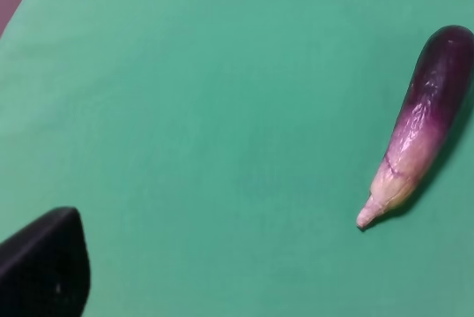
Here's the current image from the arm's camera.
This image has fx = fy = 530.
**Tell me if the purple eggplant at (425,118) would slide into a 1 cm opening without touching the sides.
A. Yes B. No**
B

